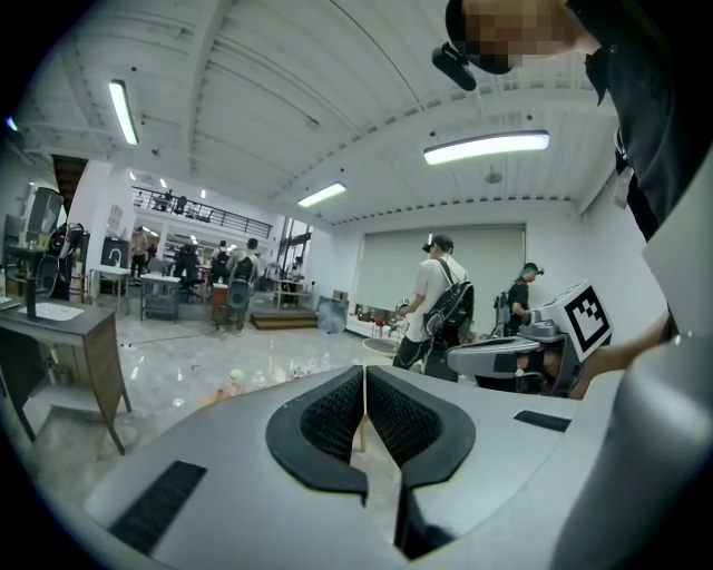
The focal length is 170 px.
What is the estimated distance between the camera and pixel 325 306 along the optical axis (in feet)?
12.748

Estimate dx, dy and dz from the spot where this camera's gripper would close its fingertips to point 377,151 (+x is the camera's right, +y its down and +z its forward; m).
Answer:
(0.212, -1.765, 1.747)

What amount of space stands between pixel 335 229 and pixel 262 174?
101.04 inches

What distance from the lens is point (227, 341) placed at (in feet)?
7.096

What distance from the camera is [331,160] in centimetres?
201.5

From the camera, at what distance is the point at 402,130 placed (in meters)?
1.340

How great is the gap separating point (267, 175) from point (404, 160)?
2376 millimetres

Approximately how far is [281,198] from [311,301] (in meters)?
2.976

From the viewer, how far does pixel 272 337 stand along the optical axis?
2793 millimetres

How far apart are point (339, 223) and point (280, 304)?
290.3 centimetres

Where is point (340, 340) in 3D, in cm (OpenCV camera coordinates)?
(-41.6, 119.5, 342.7)

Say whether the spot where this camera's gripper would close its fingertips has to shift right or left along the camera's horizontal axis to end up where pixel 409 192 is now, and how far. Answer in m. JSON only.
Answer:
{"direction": "right", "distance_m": 0.848}

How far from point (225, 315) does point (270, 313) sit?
0.995 meters

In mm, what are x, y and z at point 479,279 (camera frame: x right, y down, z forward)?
(2077, -61, 2578)

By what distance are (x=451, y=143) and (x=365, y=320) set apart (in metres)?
3.605

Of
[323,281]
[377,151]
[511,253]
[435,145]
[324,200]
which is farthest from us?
[323,281]

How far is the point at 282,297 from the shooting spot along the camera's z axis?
4697 millimetres

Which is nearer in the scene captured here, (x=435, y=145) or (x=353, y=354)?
(x=435, y=145)

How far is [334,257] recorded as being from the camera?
4679mm

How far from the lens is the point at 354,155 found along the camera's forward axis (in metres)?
1.807

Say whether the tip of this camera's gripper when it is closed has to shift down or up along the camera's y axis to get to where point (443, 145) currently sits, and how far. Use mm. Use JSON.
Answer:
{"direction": "up", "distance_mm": 1325}

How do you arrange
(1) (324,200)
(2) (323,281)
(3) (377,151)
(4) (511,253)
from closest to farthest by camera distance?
(3) (377,151)
(4) (511,253)
(1) (324,200)
(2) (323,281)

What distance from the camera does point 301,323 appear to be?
3762mm

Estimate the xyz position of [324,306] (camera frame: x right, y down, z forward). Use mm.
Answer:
(-836, 551, 3913)

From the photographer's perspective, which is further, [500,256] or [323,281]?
[323,281]

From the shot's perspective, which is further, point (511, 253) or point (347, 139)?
point (511, 253)

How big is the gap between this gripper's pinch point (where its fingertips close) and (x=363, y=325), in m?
3.865
